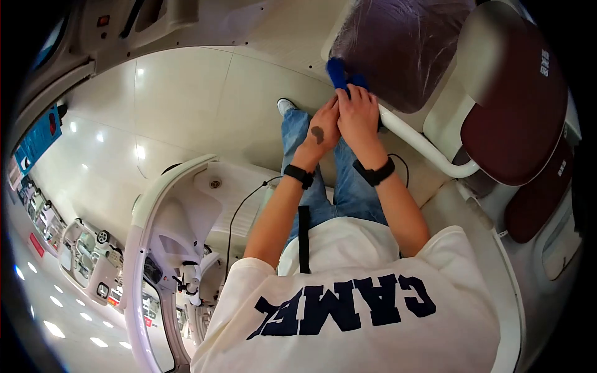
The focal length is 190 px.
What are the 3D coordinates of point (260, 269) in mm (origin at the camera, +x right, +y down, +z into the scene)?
(-64, 142, 312)

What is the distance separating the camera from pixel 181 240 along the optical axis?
0.835 m

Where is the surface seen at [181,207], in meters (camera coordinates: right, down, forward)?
(-0.687, 0.108, 0.989)

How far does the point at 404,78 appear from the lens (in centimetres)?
40.0

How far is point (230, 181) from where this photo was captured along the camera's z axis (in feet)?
3.869

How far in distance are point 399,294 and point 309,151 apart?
309 millimetres

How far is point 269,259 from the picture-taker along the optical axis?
0.350m

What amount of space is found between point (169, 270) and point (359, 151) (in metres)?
1.306

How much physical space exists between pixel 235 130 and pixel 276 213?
1201mm

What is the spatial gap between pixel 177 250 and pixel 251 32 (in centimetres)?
116.3

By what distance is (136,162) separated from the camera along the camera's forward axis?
4.514ft

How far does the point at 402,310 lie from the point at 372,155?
0.880 feet

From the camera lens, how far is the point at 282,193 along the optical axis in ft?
1.184

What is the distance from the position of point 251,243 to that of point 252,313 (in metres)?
0.141

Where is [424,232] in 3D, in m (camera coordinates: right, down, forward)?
(0.264, 0.089, 0.325)

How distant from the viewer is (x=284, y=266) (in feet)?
1.643

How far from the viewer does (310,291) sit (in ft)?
0.819

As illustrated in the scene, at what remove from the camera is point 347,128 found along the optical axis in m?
0.346
